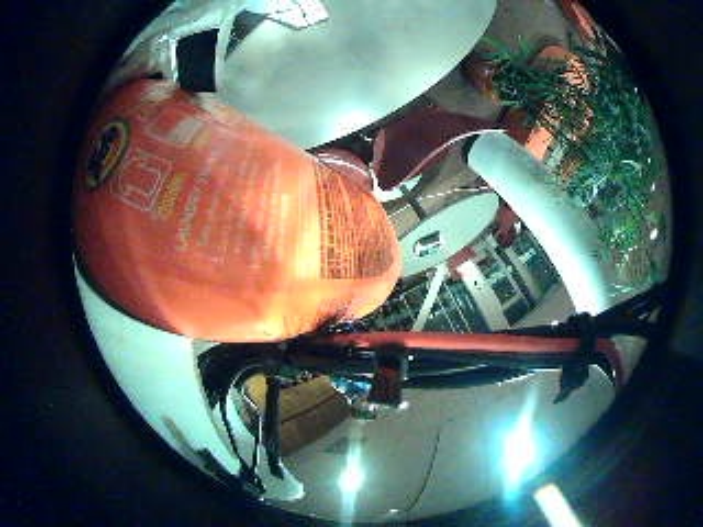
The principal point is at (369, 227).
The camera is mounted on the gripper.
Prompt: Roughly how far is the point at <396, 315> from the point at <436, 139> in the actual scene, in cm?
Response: around 539.4 cm

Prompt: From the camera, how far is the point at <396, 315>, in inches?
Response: around 186.8 in

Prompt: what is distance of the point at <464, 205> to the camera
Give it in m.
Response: around 0.817 m

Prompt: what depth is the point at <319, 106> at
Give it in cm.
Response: around 24.1 cm

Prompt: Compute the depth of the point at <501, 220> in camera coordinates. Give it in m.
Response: around 2.985 m

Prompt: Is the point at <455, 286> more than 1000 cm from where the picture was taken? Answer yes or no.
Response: no

